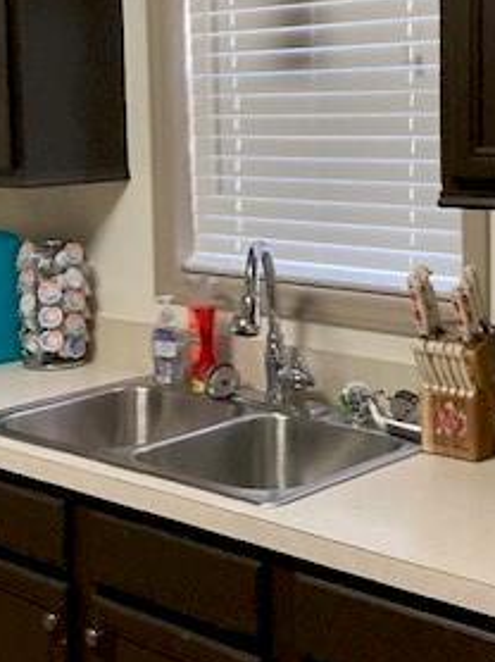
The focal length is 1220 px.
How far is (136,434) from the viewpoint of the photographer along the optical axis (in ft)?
9.25

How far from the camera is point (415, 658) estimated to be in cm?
179

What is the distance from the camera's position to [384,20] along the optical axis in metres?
2.50

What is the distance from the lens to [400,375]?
251 cm

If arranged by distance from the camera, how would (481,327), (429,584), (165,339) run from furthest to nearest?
(165,339) → (481,327) → (429,584)

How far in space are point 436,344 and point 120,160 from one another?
1.12 m

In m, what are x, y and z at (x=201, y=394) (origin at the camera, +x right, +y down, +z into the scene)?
(-0.10, 0.14, 2.74)

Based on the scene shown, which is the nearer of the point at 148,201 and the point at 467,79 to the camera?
the point at 467,79

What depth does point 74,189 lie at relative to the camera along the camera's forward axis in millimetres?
3144

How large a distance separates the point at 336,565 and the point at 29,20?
150 cm

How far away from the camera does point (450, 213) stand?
247 cm

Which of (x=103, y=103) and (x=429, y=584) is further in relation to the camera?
(x=103, y=103)

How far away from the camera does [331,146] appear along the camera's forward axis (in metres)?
2.65

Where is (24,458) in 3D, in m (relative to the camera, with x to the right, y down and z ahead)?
(-0.42, 0.24, 2.32)

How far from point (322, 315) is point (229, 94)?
0.59 meters

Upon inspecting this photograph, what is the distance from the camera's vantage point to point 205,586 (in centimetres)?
206

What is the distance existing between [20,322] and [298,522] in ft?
4.58

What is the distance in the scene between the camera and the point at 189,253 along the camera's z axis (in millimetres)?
2967

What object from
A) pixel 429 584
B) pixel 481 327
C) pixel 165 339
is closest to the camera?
pixel 429 584

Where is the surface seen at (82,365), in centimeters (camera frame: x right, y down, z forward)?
(-41, 8, 306)

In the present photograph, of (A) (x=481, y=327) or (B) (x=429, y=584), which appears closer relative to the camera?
(B) (x=429, y=584)

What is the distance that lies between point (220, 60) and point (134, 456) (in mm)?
1021

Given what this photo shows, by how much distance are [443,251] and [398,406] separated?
34 cm
